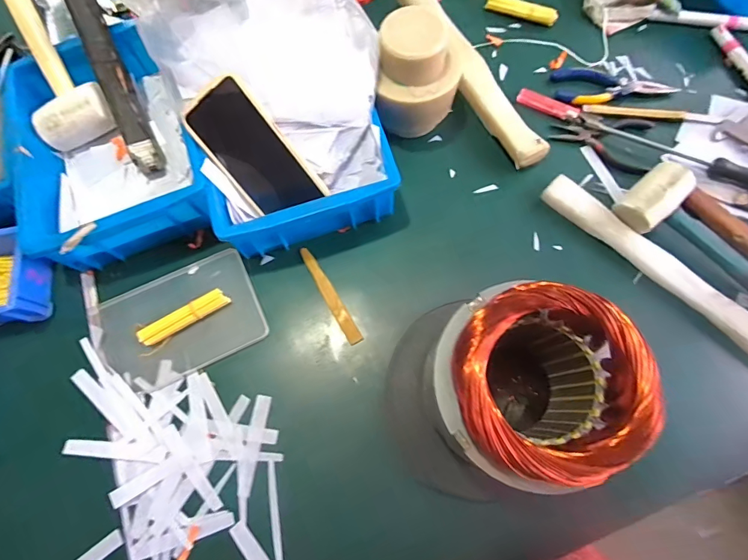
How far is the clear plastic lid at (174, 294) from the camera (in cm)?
46.8
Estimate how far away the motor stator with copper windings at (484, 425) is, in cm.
35.5
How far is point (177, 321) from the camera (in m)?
0.45
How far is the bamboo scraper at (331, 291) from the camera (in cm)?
47.8
